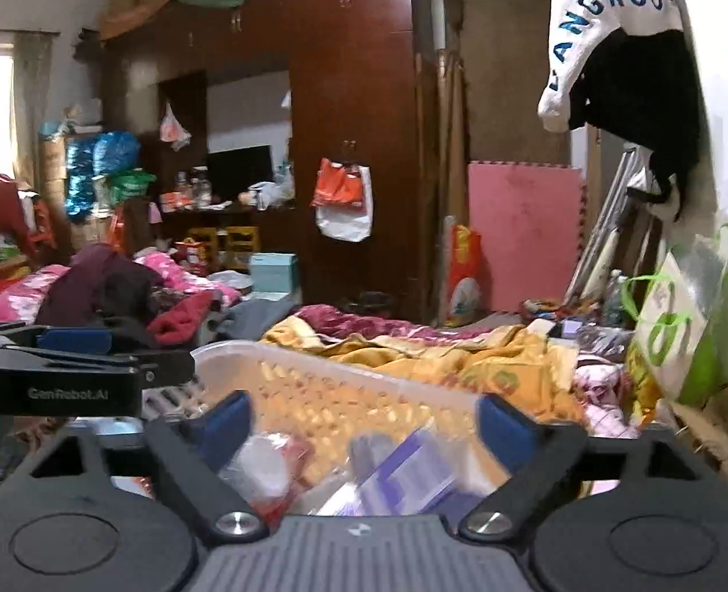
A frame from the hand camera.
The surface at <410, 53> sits 6.8 ft from the camera.
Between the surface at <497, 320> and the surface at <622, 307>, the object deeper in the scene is the surface at <497, 320>.
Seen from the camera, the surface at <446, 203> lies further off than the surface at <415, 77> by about 1.4 ft.
